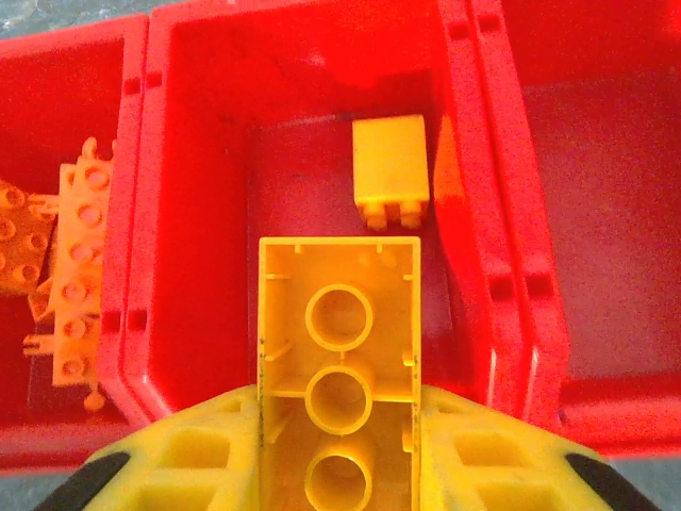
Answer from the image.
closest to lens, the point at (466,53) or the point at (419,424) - The point at (419,424).
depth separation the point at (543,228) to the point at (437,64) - 4.0 cm.
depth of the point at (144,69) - 15.8 cm.
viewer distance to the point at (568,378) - 17.8 cm.
